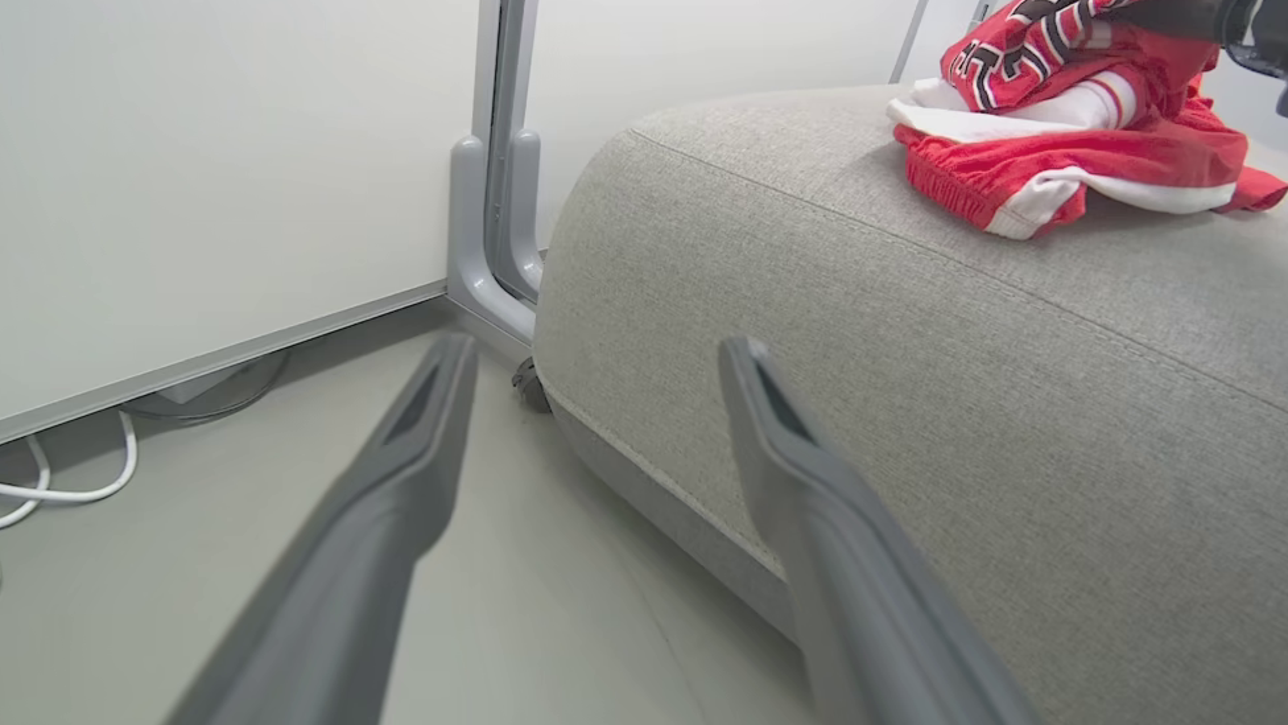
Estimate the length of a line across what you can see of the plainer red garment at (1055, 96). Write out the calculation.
Actual size ≈ 15.5 cm
Edges: (893, 116), (1198, 79)
Apparent size = √((1198 − 893)² + (116 − 79)²) = 307 px
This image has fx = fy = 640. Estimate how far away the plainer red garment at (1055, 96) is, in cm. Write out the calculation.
Depth = focal length × actual size ÷ apparent size = 640 × 15.5 ÷ 307 = 32.3 cm
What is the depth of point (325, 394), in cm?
64.0
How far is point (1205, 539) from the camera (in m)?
0.24
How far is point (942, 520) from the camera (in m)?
0.31
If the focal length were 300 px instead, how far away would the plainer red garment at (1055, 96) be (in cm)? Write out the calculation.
Depth = focal length × actual size ÷ apparent size = 300 × 15.5 ÷ 307 = 15.1 cm
